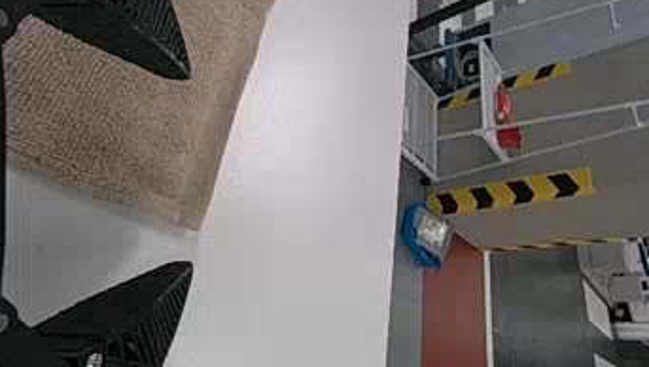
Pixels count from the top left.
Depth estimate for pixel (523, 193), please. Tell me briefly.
It's roughly 1.90 metres from the lens.
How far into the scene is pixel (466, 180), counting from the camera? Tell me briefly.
I'd estimate 2.08 metres.
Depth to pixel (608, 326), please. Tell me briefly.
Somewhere near 6.42 metres.
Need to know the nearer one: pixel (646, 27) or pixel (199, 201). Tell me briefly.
Pixel (199, 201) is closer to the camera.
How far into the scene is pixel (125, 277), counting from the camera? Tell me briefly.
Depth: 0.19 metres.
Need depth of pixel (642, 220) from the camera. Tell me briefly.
Depth: 1.93 metres.
